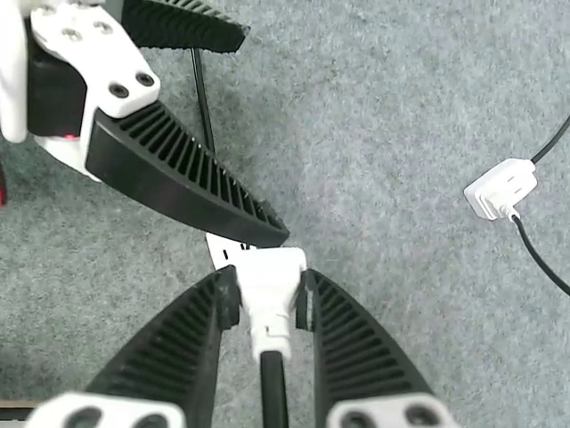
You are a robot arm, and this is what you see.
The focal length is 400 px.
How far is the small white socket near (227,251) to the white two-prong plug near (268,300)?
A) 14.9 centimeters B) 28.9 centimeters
A
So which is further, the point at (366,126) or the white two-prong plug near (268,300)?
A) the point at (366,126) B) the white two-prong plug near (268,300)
A
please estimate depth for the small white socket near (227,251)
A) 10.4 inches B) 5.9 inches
A
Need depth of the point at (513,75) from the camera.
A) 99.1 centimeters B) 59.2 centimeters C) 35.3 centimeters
C
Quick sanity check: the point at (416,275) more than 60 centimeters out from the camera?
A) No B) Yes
A
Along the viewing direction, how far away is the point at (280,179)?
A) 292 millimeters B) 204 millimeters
A
